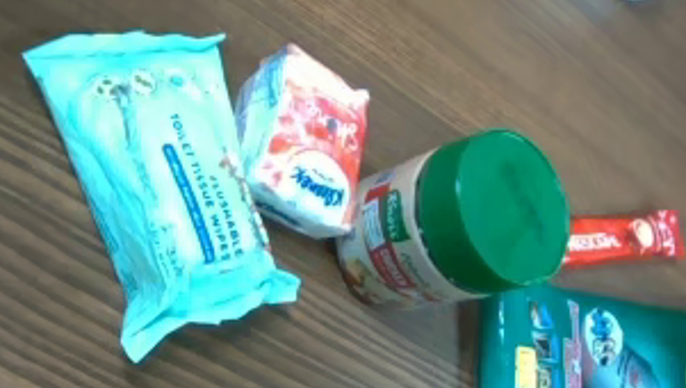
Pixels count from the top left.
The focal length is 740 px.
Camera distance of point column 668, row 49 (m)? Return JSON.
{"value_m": 0.584}
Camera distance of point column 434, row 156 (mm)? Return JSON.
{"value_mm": 310}
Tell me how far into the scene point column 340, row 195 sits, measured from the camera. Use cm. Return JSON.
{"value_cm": 32.0}
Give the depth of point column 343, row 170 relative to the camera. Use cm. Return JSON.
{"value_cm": 32.3}
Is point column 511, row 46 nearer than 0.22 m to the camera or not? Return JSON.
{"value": false}
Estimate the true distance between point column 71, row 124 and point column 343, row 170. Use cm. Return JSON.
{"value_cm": 11.5}
